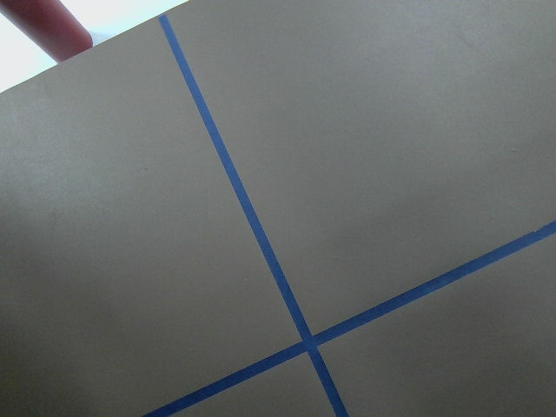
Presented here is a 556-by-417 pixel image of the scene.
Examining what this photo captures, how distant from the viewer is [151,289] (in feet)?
1.314

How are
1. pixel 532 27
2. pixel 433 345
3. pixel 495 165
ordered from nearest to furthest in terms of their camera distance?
1. pixel 433 345
2. pixel 495 165
3. pixel 532 27

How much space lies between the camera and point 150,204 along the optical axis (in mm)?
419

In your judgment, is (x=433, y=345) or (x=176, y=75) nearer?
(x=433, y=345)

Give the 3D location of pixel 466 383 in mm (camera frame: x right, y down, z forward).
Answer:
(165, 152, 354)

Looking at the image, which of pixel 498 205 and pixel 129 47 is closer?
pixel 498 205

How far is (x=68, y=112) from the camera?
0.452 meters

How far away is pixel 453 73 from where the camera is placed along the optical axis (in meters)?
0.415

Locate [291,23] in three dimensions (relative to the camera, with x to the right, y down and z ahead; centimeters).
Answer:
(1.4, -20.8, 44.6)

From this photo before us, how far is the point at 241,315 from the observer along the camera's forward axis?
38.6 centimetres

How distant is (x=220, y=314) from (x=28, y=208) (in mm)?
240

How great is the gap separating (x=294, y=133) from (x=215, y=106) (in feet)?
0.300

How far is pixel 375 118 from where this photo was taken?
0.413 m

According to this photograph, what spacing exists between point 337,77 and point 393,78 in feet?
0.188

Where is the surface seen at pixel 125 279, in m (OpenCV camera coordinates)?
(-0.153, 0.069, 0.406)

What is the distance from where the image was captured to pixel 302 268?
389 mm

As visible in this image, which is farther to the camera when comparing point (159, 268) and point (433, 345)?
point (159, 268)

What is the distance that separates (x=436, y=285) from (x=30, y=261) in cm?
40.7

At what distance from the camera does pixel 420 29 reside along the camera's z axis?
429 mm

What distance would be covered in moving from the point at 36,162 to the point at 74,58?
0.129 m

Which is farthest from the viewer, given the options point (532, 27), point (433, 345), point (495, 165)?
point (532, 27)

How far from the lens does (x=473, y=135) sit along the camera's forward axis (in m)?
0.399

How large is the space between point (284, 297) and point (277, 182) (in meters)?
0.114
